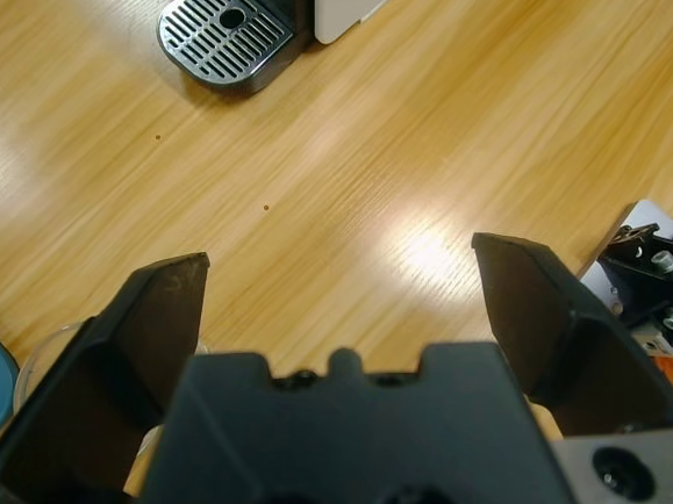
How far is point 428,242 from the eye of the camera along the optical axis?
27.4 cm

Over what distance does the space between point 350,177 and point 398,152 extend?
45 mm

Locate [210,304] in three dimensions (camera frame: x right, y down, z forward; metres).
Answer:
(-0.093, 0.039, 0.251)

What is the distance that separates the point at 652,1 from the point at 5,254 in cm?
61.2

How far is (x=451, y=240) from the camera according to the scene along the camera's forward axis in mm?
276

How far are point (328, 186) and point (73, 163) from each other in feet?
0.63

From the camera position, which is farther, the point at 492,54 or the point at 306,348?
the point at 492,54

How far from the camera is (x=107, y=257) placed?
0.825 ft

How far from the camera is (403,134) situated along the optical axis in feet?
0.95

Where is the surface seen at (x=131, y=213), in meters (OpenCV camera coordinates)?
(-0.152, -0.029, 0.259)

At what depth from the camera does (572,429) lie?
78mm

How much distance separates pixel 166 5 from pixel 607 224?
40.5cm

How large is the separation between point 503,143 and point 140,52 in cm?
30.3

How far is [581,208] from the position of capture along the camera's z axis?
29.0 centimetres

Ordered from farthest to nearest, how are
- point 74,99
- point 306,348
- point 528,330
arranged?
point 74,99
point 306,348
point 528,330

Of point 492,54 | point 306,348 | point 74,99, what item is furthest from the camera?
point 492,54

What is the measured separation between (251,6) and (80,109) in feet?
0.50

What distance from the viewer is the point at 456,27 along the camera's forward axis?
0.31 metres

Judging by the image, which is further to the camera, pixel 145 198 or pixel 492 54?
pixel 492 54

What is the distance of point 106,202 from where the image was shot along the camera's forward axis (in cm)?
25.9

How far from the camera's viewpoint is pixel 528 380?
0.286ft

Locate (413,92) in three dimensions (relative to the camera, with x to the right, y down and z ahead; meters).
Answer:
(0.064, -0.132, 0.297)
